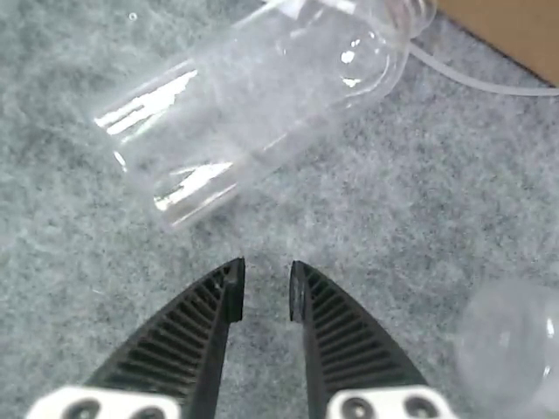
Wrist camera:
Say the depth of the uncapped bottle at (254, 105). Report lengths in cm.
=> 14.8 cm
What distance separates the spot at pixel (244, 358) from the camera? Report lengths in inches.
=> 5.5 in
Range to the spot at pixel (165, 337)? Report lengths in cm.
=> 9.4 cm
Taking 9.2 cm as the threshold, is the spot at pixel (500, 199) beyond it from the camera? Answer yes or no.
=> yes
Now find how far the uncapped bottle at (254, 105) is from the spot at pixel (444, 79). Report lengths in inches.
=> 3.0 in
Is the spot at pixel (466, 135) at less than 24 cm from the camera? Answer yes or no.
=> yes
